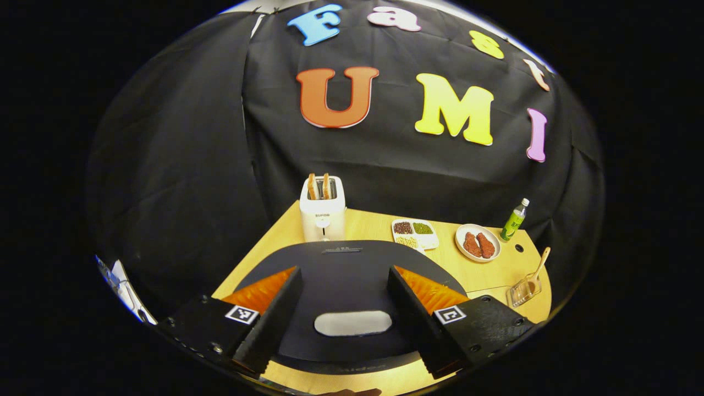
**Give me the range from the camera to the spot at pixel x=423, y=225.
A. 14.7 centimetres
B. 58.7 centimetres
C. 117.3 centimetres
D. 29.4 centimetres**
B.

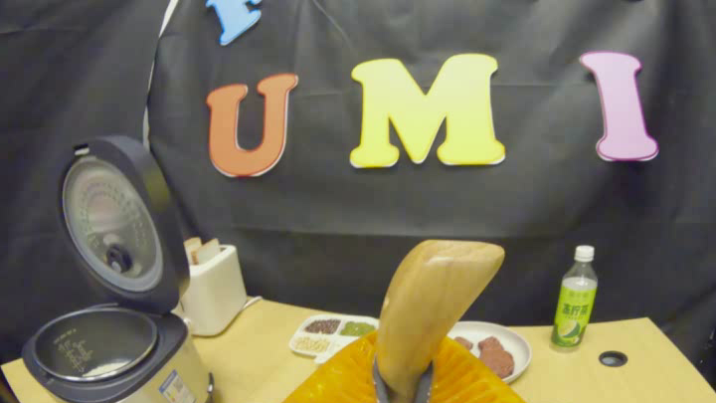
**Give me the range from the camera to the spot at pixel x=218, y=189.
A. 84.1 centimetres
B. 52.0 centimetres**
A.

